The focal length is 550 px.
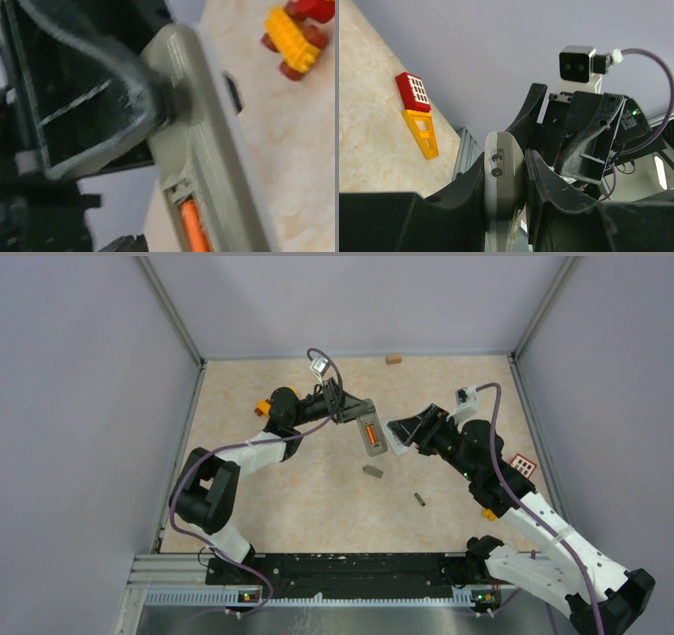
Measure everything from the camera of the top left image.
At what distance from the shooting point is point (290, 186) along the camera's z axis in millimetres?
570

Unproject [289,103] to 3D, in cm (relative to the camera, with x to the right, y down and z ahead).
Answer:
(14.0, -2.6, 61.9)

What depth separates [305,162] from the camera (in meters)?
0.561

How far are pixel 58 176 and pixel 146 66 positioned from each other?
0.071 m

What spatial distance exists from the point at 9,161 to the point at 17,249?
5.5 centimetres

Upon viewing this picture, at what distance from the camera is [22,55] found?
9.99 inches

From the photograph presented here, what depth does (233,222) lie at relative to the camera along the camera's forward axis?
0.182m

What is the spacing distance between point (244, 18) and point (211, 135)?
607 millimetres

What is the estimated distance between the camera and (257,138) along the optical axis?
0.650m

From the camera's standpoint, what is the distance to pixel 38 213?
33.8cm

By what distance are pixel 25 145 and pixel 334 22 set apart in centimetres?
43.1

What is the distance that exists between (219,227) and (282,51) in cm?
45.8

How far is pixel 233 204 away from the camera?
7.17 inches

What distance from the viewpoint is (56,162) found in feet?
0.796

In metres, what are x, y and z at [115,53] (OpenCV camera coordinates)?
(-0.017, -0.026, 0.209)

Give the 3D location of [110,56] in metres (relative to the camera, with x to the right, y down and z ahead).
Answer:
(-0.019, -0.025, 0.208)

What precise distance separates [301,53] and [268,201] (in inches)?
6.52

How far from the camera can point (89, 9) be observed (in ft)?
0.896
